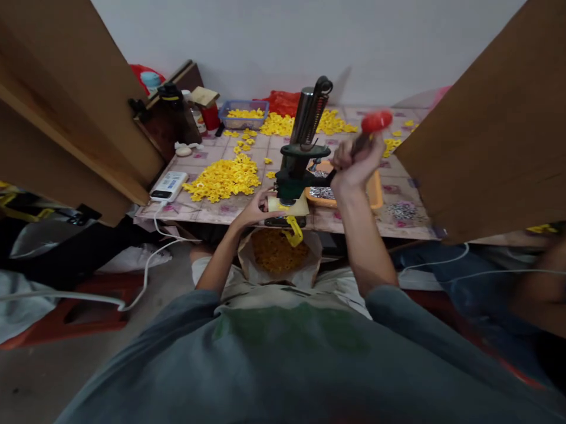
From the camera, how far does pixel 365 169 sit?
293mm

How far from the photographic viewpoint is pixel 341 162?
0.33m

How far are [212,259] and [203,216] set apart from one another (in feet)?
0.59

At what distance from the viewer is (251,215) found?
0.46 m

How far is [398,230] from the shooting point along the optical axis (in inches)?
22.68

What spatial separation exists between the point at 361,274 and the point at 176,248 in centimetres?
116.9

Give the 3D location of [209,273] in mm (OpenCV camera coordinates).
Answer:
(-170, 189, 410)

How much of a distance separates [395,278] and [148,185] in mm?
741

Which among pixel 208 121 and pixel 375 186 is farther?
pixel 208 121

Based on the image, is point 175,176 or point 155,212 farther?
point 175,176

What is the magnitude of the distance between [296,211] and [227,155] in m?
0.44

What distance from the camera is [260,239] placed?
998 millimetres

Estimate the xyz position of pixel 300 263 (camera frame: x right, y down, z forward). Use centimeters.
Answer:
(8.2, 34.1, 94.5)

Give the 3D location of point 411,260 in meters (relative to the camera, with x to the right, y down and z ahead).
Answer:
(0.504, 0.256, 0.814)

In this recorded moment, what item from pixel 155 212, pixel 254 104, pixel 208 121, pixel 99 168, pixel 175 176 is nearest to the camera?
pixel 99 168

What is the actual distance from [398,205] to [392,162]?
0.853 ft

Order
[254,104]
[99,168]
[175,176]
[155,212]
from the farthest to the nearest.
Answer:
[254,104] > [175,176] > [155,212] > [99,168]

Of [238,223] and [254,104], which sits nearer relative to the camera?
[238,223]

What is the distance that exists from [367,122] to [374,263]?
0.30 m

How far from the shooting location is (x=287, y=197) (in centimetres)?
43.4

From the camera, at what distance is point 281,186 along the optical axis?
1.304 feet

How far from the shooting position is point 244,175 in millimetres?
594

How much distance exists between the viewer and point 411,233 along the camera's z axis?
0.58 meters
